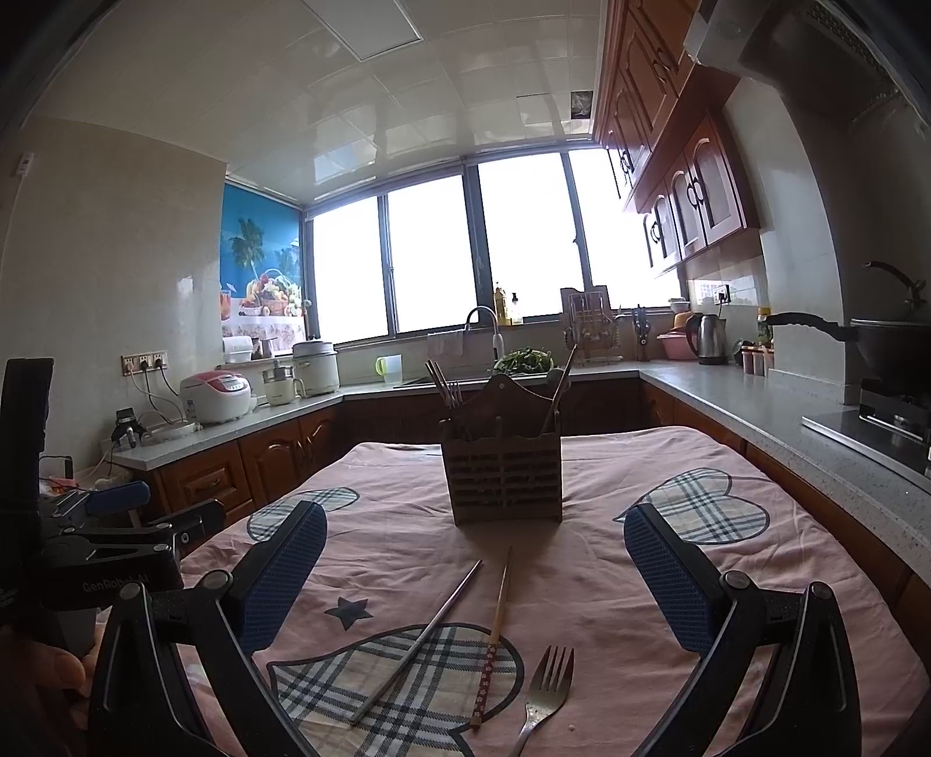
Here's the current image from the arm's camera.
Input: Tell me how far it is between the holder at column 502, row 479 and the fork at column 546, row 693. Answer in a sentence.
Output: My estimate is 275 millimeters.
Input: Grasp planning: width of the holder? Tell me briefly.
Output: Somewhere near 144 millimeters.
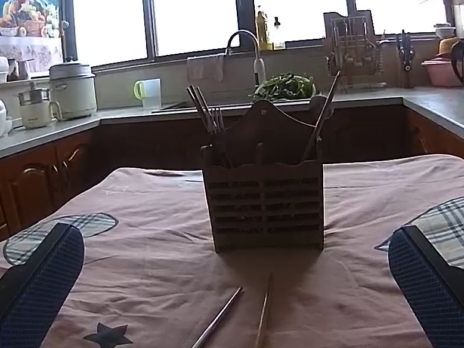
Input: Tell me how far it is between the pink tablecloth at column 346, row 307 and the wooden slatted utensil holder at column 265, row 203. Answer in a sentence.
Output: My estimate is 169 millimeters.
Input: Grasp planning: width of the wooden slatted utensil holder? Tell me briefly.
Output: Somewhere near 144 millimeters.
